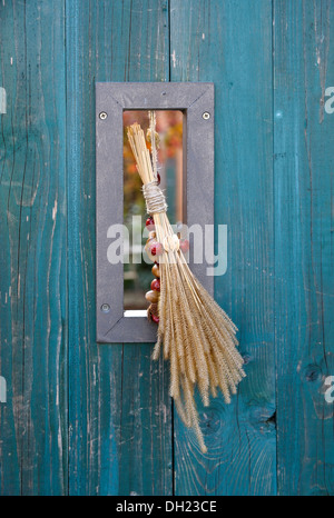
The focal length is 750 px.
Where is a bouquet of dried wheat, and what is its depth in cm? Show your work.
Location: (185, 306)
Edges: (135, 126), (205, 449)
Size in the image = √((205 - 135)² + (449 - 126)²) = 330 px
Physical size ≈ 42.5 cm
Distance from the camera = focal length × physical size / size in the image = 750 × 42.5 / 330 = 96.6 cm
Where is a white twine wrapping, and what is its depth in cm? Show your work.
Location: (154, 198)
Edges: (149, 182), (158, 212)
Size in the image = √((158 - 149)² + (212 - 182)²) = 31 px
Physical size ≈ 4.1 cm
Distance from the camera = focal length × physical size / size in the image = 750 × 4.1 / 31 = 99.2 cm
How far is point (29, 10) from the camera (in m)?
1.014
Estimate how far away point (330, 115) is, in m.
1.027
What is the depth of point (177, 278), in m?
0.973
